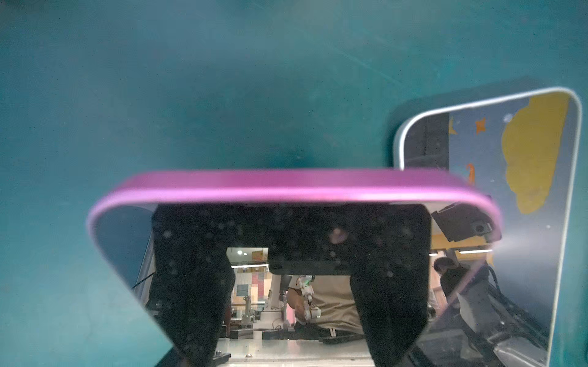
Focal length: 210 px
**More than 60 mm between the camera and the point at x=528, y=259?**
yes

**What is the depth value of the point at x=327, y=110?**
93 mm

**How far apart are the point at x=279, y=332 and the point at x=528, y=259 in real space, point to point?**
122 mm

**Say whether the point at x=84, y=120 is located less than 200 mm from the camera that shot this.**
yes

**Work out how far the point at x=279, y=332 is from the camera's viewpoint.**
96 mm

**Can you measure the point at x=457, y=57 to the point at x=492, y=105?**
25 mm

**Say the depth of the point at x=449, y=115.**
91 mm

